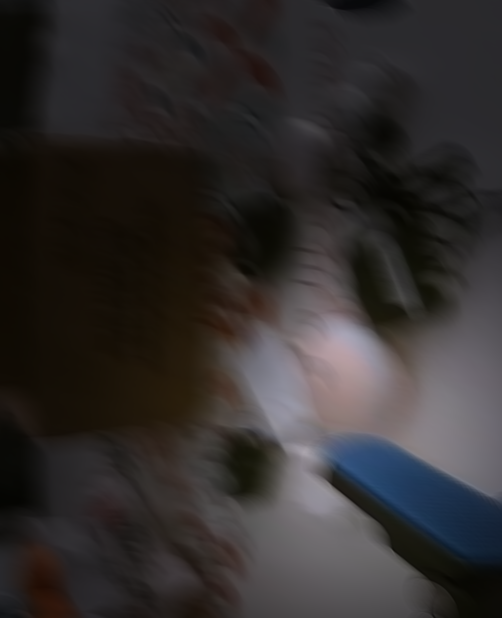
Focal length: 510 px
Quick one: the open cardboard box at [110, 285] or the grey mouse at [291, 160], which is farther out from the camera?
The open cardboard box
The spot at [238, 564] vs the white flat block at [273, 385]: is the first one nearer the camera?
No
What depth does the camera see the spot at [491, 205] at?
About 0.241 m
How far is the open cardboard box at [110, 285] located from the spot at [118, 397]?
About 0.089 m
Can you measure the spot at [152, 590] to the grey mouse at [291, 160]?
About 0.415 m
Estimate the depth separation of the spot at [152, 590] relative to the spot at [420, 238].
About 0.189 m
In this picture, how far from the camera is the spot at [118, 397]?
About 0.387 m
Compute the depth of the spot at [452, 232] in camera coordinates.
About 0.256 m
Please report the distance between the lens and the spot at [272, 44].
About 0.345 m
